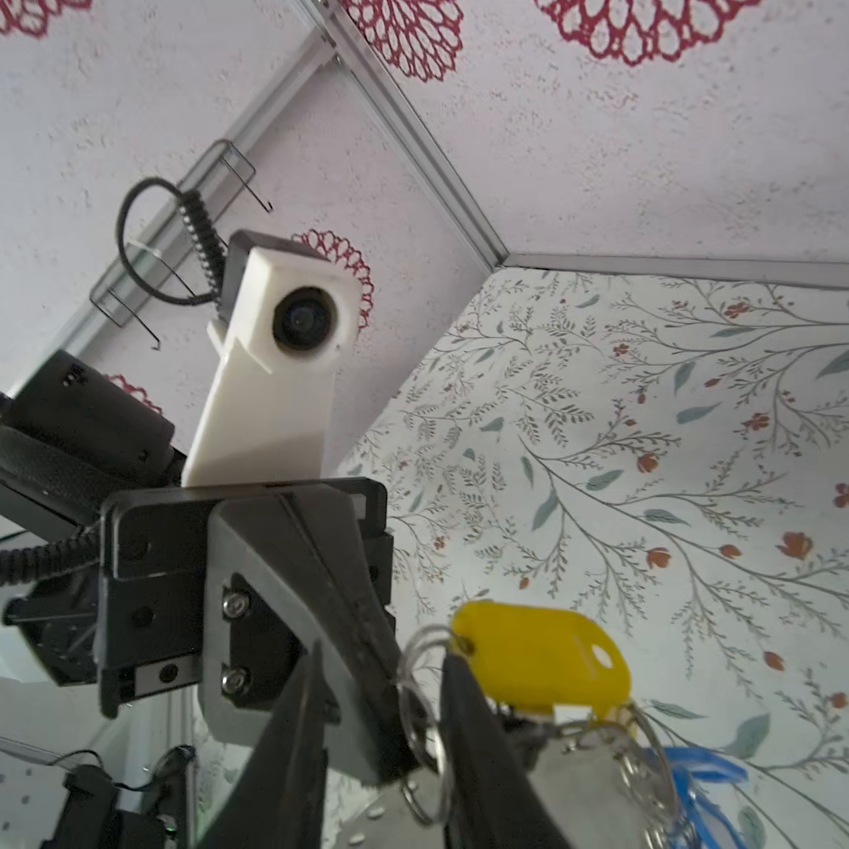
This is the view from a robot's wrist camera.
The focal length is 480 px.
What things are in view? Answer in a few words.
Robot arms, camera, yellow tag, metal rings, blue object, metal frame, hooks, patterned walls
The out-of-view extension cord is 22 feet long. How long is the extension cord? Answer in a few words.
22 feet
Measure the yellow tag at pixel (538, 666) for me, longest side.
41 millimetres
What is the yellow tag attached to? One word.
Ring
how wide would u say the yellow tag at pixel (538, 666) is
23 millimetres
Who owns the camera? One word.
Unknown
